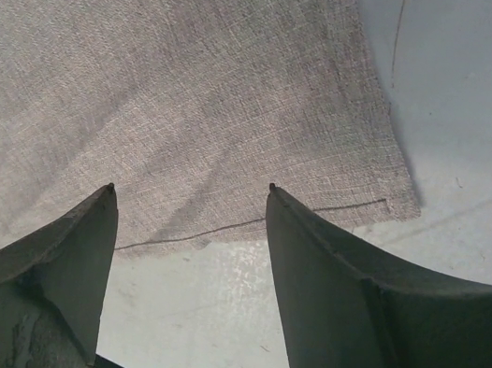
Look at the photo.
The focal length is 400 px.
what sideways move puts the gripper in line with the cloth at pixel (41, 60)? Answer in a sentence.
The sideways correction needed to align the end effector with the cloth is 7.0 cm to the left.
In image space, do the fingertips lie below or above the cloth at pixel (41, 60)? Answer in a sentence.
In the photo, the fingertips are below the cloth at pixel (41, 60).
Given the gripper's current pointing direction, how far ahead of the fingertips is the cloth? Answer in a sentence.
In the pointing direction, the distance still to close between the jaws and the cloth is 6.9 cm.
